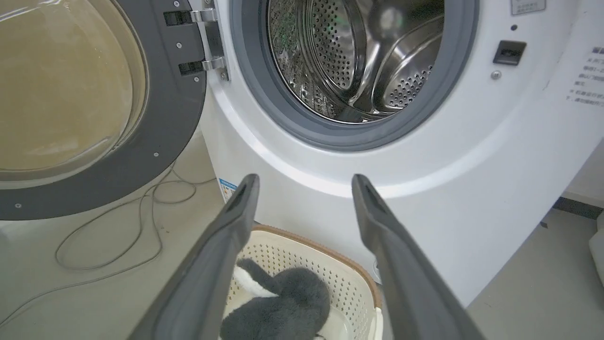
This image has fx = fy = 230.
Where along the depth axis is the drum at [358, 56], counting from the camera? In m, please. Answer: Roughly 0.646 m.
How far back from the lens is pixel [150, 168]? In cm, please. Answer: Roughly 42.8 cm.
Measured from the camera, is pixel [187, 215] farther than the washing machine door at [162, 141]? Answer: Yes.
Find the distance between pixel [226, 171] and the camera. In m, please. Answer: Roughly 0.581 m.
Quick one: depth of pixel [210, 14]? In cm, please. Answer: Roughly 36.9 cm.
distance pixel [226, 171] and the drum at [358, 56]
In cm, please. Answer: Roughly 47.5 cm.
